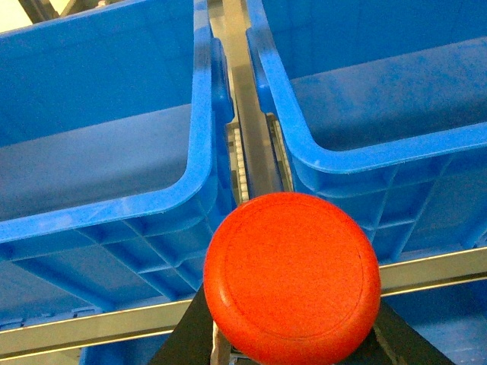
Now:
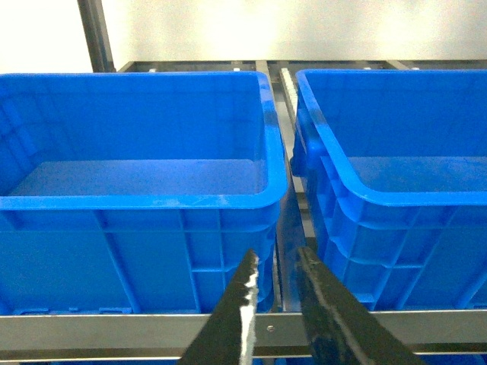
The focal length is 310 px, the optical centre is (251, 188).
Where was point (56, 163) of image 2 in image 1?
[10, 148]
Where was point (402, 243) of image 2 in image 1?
[382, 205]
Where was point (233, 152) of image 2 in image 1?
hidden
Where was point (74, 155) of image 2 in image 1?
[25, 134]
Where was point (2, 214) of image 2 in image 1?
out of view
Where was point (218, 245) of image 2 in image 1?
[152, 247]
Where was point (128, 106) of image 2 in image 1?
[56, 67]
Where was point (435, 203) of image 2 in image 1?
[416, 157]
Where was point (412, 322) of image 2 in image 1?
[412, 269]
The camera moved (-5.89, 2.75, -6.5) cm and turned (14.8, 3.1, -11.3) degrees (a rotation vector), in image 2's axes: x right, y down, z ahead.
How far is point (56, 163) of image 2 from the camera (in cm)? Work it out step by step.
In image 1: (10, 148)
Lens distortion: small
Without the rotation = (10, 148) rotated by (-14.8, -3.1, 11.3) degrees = (-8, 179)
Shift in x = -8 - 56 = -64 px
Pixels from centre = -8 - 251 = -259 px
Depth = (focal length * move right - pixels from centre * move ahead) / shift = (310 * (-5.89) - (-259) * (-6.5)) / (-64) = (-1825.9 - 1683.5) / (-64) = -3509.4 / (-64) = 54.8 cm
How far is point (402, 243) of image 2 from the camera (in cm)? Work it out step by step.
In image 1: (382, 205)
Lens distortion: small
Without the rotation = (382, 205) rotated by (-14.8, -3.1, 11.3) degrees = (356, 312)
Shift in y = 312 - 243 = 69 px
Pixels from centre = 312 - 188 = 124 px
Depth = (focal length * move down - pixels from centre * move ahead) / shift = (310 * 2.75 - 124 * (-6.5)) / 69 = (852.5 - (-806)) / 69 = 1658.5 / 69 = 24.0 cm
